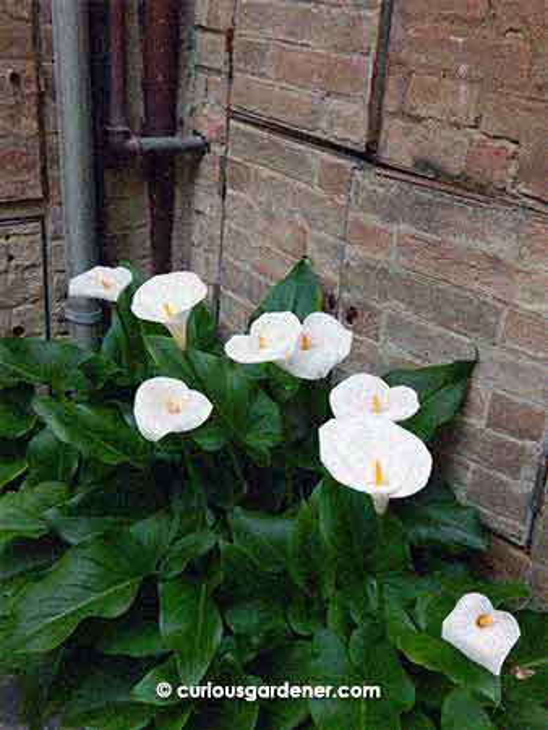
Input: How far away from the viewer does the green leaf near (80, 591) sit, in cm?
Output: About 187.2 centimetres.
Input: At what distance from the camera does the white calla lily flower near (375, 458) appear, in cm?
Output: About 173.3 centimetres.
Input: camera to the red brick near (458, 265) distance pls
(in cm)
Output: About 198.0 centimetres.
